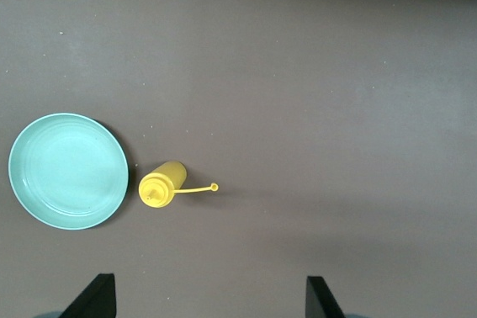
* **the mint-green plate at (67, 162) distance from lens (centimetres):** 55.6
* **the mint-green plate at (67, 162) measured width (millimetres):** 198
